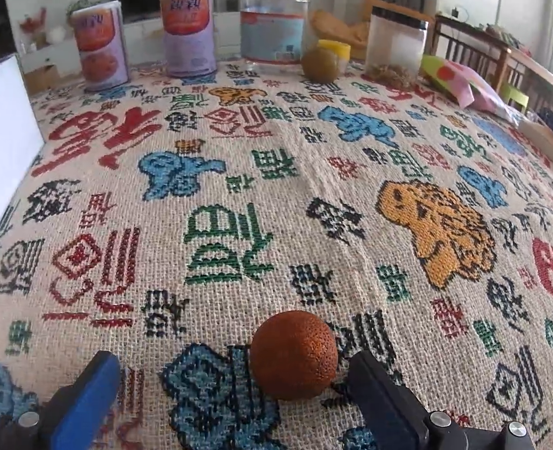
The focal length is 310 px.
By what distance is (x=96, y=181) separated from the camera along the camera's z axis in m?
0.187

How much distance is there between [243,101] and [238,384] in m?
0.265

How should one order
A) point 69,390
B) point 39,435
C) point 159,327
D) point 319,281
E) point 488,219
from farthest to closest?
point 488,219, point 319,281, point 159,327, point 69,390, point 39,435

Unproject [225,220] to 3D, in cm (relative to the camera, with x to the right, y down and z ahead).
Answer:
(-2.8, -0.3, 16.8)

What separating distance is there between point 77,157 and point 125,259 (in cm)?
13.3

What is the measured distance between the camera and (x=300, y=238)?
162 mm

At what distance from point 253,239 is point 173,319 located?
5.8 centimetres

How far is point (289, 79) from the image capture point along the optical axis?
35.7 cm

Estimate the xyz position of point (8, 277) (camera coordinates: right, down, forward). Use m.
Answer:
(-0.150, 0.024, 0.123)

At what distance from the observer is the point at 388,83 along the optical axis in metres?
0.398

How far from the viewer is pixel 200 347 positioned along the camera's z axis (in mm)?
114

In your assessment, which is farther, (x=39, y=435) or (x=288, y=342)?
(x=288, y=342)

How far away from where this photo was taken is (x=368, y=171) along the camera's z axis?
0.217m

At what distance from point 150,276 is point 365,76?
42.7 cm

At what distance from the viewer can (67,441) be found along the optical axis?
50mm

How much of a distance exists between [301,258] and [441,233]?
97mm

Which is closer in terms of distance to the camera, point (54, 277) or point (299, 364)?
point (299, 364)

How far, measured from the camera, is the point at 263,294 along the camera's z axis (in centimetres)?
13.5

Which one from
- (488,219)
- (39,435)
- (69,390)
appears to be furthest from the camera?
(488,219)

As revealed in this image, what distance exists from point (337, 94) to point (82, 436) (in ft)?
1.213

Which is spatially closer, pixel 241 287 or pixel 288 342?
pixel 288 342

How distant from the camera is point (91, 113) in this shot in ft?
0.901

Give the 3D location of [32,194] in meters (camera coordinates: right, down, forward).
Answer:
(-0.178, -0.030, 0.176)
